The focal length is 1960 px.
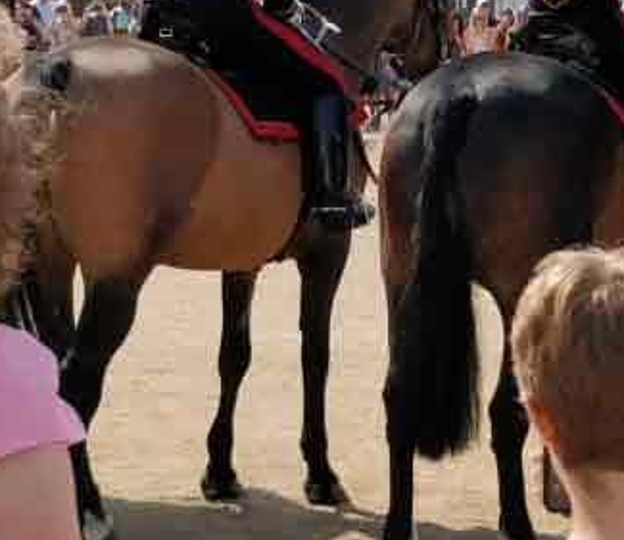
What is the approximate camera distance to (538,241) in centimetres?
643

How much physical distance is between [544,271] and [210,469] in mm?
5314

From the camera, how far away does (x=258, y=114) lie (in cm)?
719

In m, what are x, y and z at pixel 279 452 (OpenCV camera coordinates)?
(-0.14, 0.80, 8.72)

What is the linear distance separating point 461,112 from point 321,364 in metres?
1.82

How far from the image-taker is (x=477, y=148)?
6.38 m

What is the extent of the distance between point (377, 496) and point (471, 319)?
1.83 m

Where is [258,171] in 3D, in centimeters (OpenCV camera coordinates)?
(-20, -36, 719)

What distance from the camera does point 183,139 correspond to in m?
6.87

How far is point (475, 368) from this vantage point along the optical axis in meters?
6.34

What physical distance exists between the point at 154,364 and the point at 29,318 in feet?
14.2

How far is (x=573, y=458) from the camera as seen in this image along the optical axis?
2612 millimetres

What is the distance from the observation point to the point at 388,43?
8.31 metres

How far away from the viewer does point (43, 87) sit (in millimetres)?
6549

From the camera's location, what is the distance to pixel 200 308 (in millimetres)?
13002

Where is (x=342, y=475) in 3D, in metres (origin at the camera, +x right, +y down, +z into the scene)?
(0.13, 0.86, 8.33)

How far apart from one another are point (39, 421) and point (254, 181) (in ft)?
16.5

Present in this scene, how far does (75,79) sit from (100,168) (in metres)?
0.32
